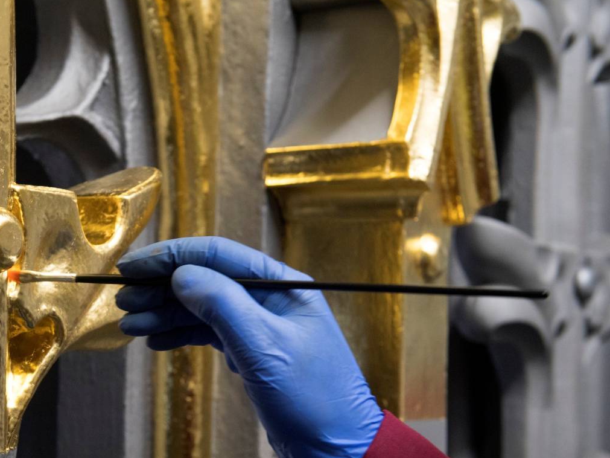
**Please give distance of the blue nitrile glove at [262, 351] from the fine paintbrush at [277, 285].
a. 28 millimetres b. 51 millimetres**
a

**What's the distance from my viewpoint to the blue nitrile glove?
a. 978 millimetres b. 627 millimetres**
b

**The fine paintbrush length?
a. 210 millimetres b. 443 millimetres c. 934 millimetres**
a

